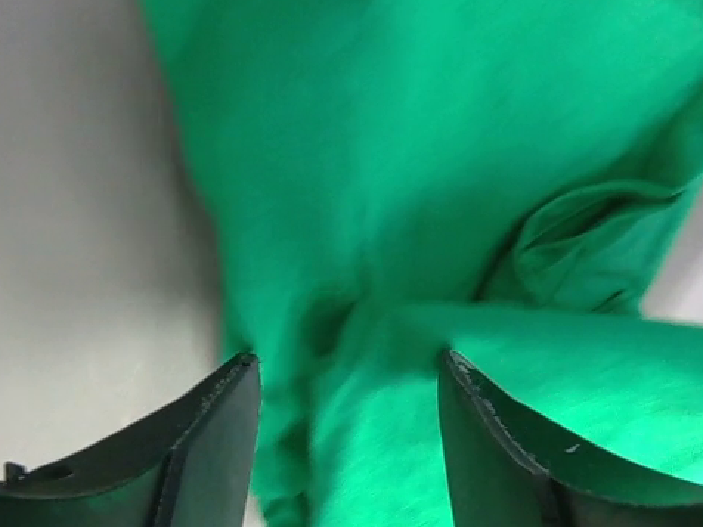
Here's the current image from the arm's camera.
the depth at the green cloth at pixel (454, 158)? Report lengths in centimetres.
That's 16.6 cm.
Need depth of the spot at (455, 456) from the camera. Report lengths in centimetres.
The camera is 11.8 cm from the spot at (455, 456).
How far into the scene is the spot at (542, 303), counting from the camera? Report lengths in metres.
It's about 0.219 m away.
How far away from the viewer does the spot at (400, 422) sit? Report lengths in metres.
0.167 m or so.
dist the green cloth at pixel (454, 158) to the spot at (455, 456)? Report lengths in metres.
About 0.085 m.
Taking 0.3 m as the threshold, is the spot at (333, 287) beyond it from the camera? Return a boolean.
False
